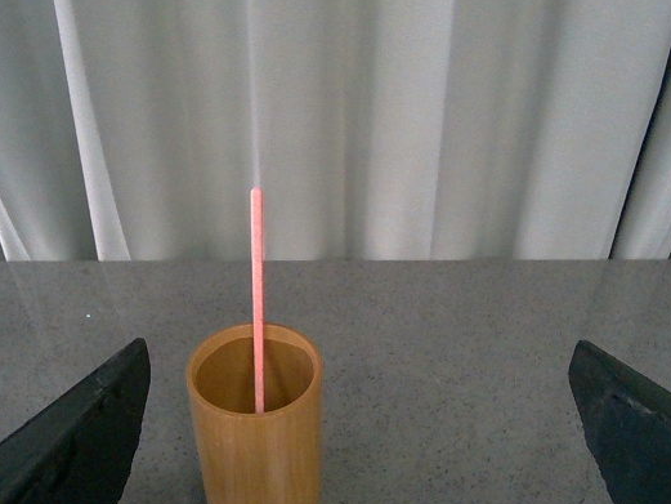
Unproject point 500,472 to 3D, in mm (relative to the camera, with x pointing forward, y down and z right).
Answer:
(401, 168, 125)

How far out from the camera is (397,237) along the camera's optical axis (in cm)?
65.0

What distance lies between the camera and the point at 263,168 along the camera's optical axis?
58.3 centimetres

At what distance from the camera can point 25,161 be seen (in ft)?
1.867

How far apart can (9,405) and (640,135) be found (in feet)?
2.340

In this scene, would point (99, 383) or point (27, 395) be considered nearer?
point (99, 383)

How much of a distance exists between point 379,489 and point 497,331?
229mm

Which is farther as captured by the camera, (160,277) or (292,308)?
(160,277)

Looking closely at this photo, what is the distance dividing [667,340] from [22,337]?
0.669 metres

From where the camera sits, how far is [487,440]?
1.399ft

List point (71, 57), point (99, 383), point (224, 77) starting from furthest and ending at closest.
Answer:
point (224, 77)
point (71, 57)
point (99, 383)

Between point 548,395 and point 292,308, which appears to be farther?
point 292,308

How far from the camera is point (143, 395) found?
9.6cm

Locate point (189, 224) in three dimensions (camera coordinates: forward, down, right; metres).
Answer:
(0.652, -0.035, -0.188)

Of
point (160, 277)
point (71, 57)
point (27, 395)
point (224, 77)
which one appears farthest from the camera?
point (160, 277)

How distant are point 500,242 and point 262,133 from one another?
1.119ft

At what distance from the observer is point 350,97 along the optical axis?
0.575m

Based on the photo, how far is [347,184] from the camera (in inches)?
25.14

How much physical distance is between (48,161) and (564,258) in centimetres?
65.6

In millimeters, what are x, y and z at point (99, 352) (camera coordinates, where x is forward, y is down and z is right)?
(503, 101, -237)

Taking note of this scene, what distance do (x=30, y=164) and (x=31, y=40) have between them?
13.8cm

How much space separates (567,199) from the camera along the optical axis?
63.4 cm

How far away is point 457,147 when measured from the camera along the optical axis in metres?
0.582
